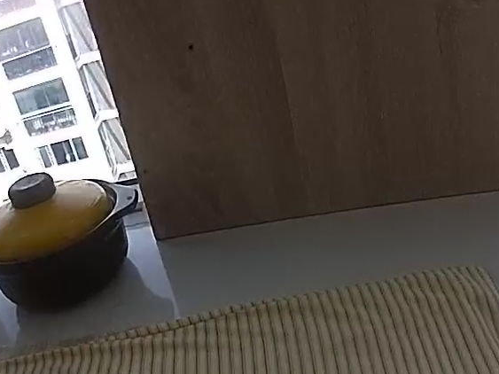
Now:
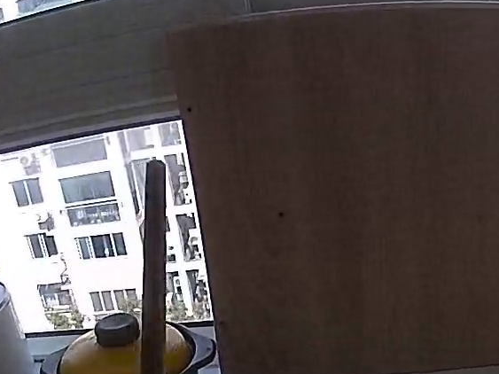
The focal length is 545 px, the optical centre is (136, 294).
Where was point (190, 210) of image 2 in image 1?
[96, 56]
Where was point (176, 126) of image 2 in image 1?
out of view
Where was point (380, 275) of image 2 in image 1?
[309, 103]
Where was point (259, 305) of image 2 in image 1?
[181, 148]
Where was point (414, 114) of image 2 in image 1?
out of view
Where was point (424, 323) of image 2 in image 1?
[366, 152]
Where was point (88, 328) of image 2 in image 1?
hidden
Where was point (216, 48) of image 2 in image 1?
out of view
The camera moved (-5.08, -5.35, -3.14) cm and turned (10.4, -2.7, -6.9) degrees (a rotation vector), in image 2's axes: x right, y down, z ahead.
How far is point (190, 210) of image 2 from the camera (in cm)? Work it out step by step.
In image 1: (96, 56)
Lens distortion: too large to triangulate
Estimated depth ≈ 66.0 cm
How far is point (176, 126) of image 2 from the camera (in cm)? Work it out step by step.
In image 1: out of view, so can't triangulate
Estimated depth ≈ 62.0 cm
